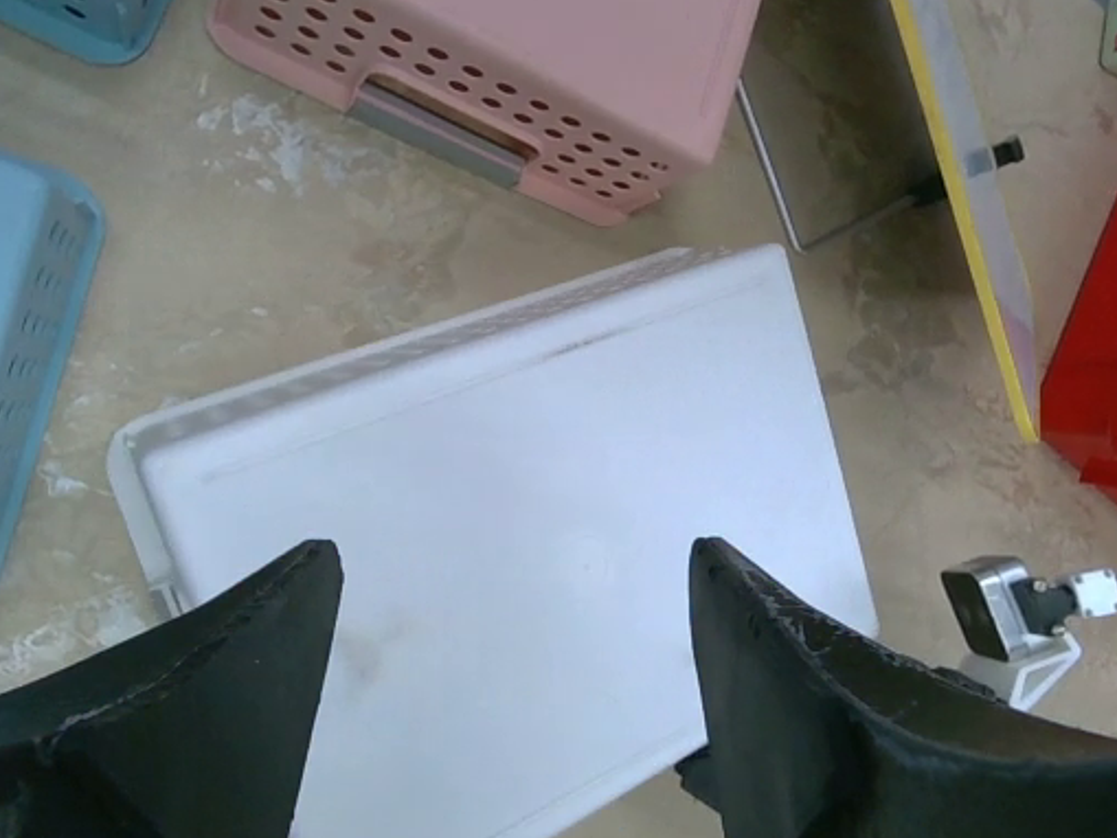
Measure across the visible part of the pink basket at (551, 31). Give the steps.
Real span: about 21.0 cm
Opposite edges: (227, 52), (742, 52)
Span in pixels = 742 - 227 = 515 px
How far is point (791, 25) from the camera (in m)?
0.468
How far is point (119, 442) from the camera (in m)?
0.330
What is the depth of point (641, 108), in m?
0.332
